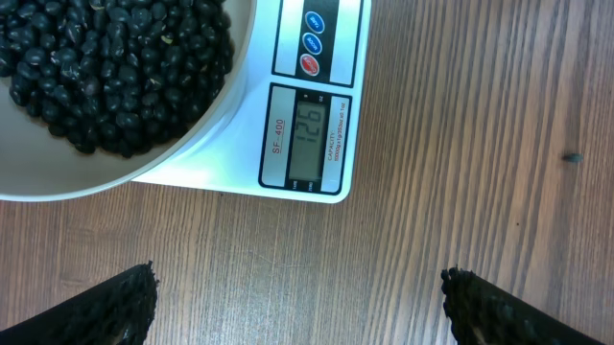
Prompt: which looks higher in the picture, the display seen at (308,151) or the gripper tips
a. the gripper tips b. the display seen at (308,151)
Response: b. the display seen at (308,151)

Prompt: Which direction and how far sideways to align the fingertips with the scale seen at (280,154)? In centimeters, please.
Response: Left: 1.7 centimeters.

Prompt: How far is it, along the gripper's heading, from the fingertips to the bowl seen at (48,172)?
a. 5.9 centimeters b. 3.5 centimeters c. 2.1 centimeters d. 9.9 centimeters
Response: a. 5.9 centimeters

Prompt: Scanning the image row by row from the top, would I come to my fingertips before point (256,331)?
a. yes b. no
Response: a. yes

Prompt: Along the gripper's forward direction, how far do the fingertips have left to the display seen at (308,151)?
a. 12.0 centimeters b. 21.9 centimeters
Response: a. 12.0 centimeters

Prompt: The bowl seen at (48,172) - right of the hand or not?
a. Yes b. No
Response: b. No

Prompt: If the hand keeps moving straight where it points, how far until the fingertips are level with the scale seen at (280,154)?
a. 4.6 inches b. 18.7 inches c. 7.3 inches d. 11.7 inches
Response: a. 4.6 inches

